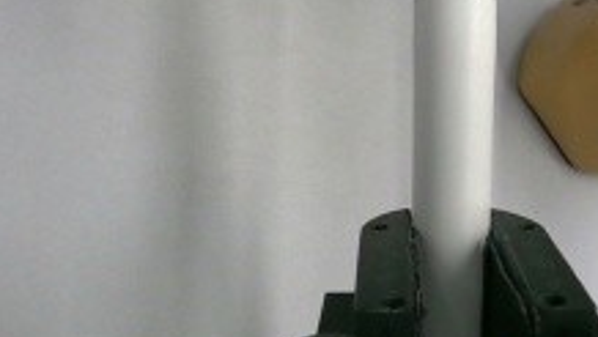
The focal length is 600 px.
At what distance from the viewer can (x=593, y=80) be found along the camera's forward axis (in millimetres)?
187

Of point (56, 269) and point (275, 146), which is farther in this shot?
point (275, 146)

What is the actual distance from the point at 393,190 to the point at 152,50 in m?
0.077

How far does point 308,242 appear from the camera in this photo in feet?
0.532

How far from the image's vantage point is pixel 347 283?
165mm

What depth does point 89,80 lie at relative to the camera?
0.147 meters

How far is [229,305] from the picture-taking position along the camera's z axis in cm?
14.8

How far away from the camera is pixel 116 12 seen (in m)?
0.155

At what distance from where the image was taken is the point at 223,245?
0.498 feet

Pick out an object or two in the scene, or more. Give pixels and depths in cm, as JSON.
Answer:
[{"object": "white pen", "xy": [453, 100], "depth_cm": 8.8}]

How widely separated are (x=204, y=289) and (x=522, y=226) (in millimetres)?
82

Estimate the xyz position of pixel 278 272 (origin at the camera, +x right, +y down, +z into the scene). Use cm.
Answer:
(-0.5, 2.7, 15.6)

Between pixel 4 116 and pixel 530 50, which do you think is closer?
pixel 4 116

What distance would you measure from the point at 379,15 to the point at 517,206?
81 mm

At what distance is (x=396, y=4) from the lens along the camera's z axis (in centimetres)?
19.9

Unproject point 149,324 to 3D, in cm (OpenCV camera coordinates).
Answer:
(-3.3, 3.6, 13.9)

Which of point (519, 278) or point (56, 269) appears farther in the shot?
point (56, 269)

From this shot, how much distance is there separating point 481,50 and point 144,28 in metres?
0.095
